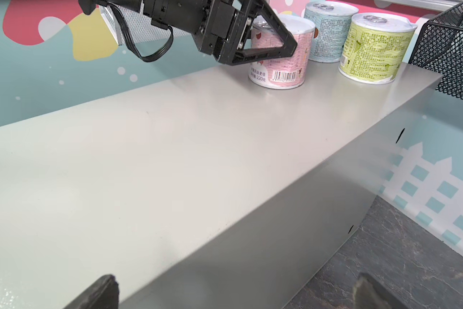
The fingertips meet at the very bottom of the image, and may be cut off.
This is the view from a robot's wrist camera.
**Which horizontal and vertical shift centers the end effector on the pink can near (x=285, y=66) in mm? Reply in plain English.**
To aim the arm at the pink can near (x=285, y=66), jog it 61 millimeters to the right and 45 millimeters up.

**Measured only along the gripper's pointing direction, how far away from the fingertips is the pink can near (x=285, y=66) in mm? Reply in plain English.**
Counting only the direction the gripper points, the pink can near (x=285, y=66) is ahead of the jaw tips by 231 millimeters.

